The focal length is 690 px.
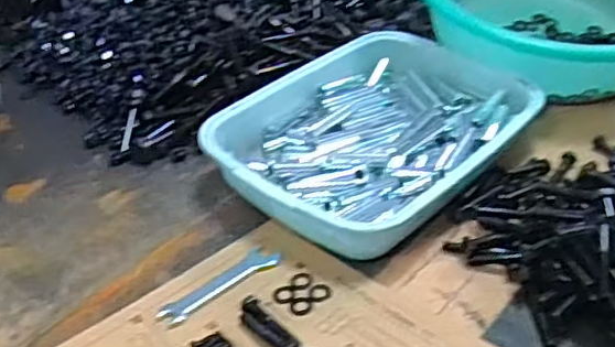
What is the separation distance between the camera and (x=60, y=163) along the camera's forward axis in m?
0.78

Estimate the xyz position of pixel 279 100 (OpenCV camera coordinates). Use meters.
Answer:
(-0.030, -0.078, 0.741)

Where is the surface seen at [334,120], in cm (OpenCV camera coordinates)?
(3.0, -5.8, 75.0)

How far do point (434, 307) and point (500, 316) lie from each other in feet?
0.18

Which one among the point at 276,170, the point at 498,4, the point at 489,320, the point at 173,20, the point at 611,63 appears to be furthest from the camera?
the point at 498,4

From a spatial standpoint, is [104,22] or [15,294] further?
[104,22]

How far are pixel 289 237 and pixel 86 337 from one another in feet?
0.62

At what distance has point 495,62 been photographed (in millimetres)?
780

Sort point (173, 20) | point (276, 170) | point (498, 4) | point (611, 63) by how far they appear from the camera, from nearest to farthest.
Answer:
point (276, 170), point (611, 63), point (173, 20), point (498, 4)

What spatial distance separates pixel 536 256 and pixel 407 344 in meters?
0.14

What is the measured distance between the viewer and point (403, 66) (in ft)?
2.69

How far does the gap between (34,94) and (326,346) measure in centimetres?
56.4

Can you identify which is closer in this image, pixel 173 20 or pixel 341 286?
pixel 341 286

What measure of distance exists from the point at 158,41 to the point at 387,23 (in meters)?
0.33

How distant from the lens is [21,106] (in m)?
0.88

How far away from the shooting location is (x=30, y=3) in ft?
3.41

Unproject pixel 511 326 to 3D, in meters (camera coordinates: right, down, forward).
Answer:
(0.163, 0.122, 0.549)

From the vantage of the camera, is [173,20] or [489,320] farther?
[173,20]

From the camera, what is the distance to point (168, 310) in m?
0.57

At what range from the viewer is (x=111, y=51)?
0.87 meters

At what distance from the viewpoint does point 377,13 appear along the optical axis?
3.299 ft

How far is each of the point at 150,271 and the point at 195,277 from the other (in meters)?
0.04

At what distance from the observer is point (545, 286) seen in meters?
0.55
